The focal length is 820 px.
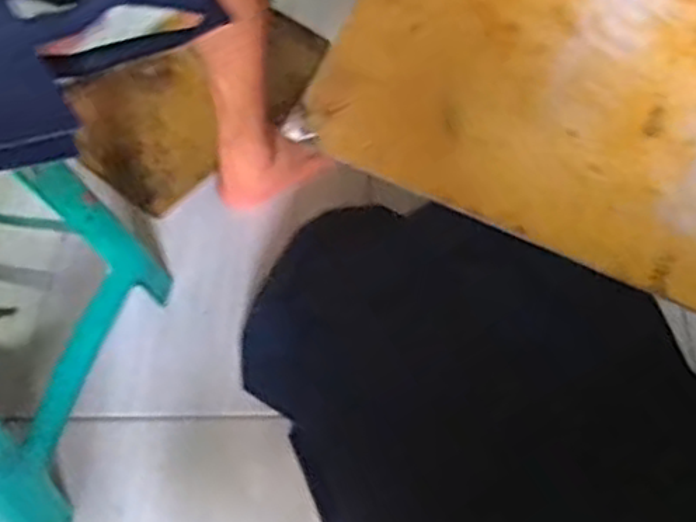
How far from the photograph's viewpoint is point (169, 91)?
1.227 m

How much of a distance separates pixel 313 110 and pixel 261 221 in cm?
58.7

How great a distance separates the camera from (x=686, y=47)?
47.9 cm

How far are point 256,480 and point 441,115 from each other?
22.85 inches

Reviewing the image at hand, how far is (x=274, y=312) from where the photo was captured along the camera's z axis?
968mm

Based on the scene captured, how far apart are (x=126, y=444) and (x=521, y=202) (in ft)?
2.201

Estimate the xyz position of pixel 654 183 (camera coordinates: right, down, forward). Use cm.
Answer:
(18.0, -4.6, 45.9)

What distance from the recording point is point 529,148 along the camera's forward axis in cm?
46.8

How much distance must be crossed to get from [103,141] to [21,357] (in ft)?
1.064

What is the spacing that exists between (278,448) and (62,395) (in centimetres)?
23.4

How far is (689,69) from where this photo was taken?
0.473 meters

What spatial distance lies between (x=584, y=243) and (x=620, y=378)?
36.6cm

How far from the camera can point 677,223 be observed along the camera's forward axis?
0.453m

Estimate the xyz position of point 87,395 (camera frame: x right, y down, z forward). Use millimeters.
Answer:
(-298, 152, 1019)

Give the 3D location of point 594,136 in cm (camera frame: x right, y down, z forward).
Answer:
(14.8, -7.4, 46.8)

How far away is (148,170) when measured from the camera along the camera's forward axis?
118.5cm

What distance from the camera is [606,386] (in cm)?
76.8

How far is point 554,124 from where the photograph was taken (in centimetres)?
47.1
